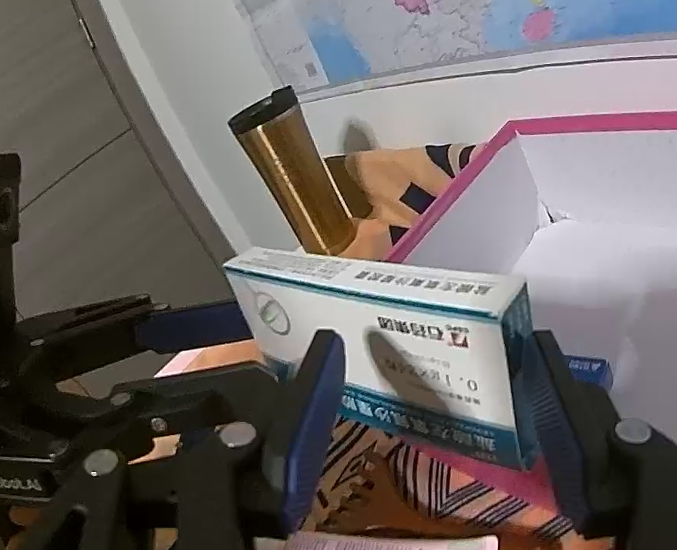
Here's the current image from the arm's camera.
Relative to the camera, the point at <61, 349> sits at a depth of 17.7 centimetres.
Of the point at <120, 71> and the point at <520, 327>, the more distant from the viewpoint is the point at <120, 71>.
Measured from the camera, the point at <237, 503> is 6.9 centimetres away.
